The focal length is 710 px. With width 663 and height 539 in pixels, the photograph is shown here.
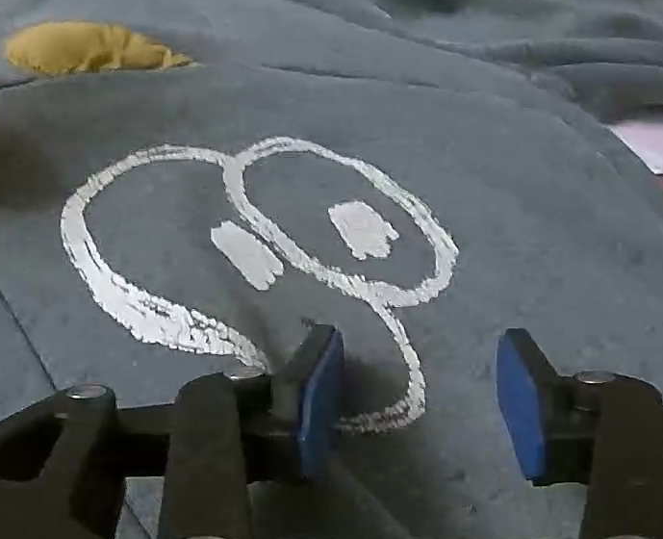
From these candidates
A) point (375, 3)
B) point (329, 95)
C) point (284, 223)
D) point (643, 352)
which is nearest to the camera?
point (643, 352)

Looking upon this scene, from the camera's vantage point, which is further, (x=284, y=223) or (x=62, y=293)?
(x=284, y=223)

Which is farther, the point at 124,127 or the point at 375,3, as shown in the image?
the point at 375,3

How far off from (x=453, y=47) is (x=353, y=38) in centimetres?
4.2

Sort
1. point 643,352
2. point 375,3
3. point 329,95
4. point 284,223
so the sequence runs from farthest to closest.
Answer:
point 375,3, point 329,95, point 284,223, point 643,352

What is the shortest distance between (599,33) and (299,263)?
22.2 cm

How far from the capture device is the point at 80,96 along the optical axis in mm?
237

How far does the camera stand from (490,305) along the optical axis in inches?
7.41

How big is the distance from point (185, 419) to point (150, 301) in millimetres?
89

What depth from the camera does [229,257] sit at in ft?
0.623

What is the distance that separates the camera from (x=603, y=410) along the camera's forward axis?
0.283 feet

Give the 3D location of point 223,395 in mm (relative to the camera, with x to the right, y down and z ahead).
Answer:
(-15, 17, 95)

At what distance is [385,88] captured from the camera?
9.97 inches

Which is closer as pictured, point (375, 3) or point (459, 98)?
point (459, 98)

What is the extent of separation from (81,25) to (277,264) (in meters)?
0.144

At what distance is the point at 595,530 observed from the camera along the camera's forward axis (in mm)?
61

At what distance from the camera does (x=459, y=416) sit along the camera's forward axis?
0.526 feet

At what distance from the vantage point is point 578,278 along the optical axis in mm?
195

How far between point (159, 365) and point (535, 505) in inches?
3.39

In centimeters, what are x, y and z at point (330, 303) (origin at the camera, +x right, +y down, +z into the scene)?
(0.0, 0.9, 18.4)

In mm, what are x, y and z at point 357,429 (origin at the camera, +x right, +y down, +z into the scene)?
(5, 36, 157)

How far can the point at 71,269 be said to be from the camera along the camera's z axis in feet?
0.590

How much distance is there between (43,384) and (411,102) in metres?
0.159
